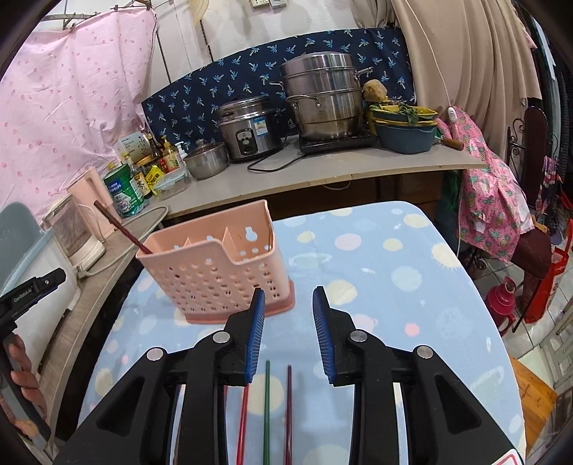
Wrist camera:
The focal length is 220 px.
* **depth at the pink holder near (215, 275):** 25.5 cm
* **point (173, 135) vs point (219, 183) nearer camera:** point (219, 183)
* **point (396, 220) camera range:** 40.0 cm
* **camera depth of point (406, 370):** 6.1 cm
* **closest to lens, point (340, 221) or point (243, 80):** point (340, 221)
